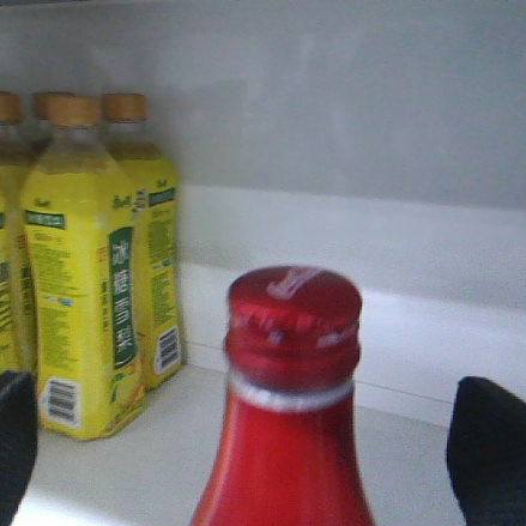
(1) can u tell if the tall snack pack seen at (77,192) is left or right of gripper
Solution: left
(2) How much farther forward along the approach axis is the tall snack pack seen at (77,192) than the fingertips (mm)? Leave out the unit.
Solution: 248
